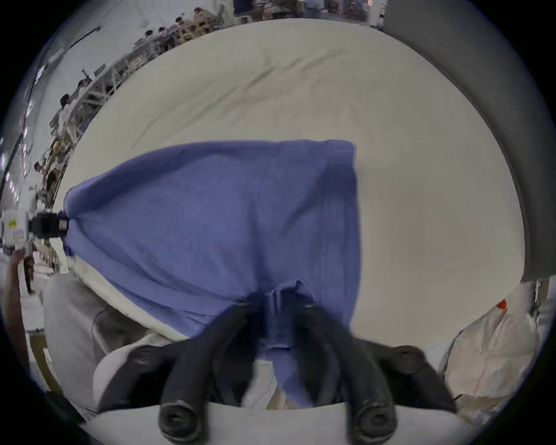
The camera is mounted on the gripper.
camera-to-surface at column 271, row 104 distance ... 6.8 inches
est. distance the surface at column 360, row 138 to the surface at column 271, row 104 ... 4.6 inches
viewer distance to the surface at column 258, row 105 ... 6.9 inches
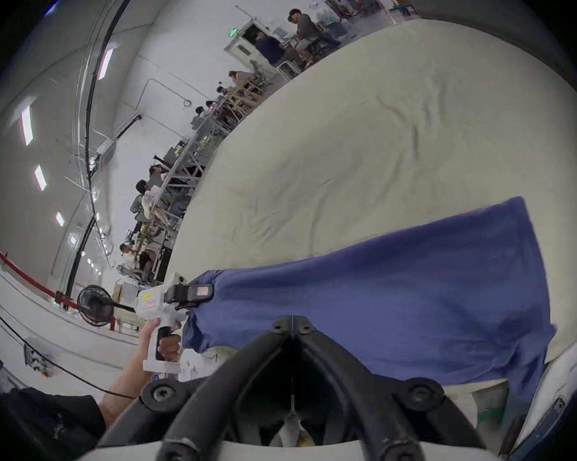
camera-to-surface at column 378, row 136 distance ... 11.5 inches
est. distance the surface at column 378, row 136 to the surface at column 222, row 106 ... 202.8 inches
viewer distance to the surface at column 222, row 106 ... 156.5 inches
